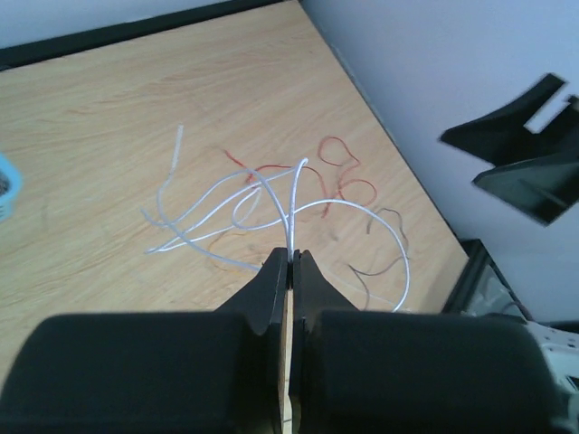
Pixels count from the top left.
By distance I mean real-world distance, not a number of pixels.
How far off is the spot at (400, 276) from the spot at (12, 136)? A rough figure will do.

I get 63 cm.

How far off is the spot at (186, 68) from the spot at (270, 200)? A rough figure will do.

I get 24 cm.

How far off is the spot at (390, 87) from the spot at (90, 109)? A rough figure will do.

I get 62 cm.

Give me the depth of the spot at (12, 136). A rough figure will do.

I'd say 40 cm.

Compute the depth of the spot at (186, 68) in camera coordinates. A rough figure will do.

It's roughly 55 cm from the lens.

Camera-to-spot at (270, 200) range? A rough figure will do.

It's about 57 cm away.

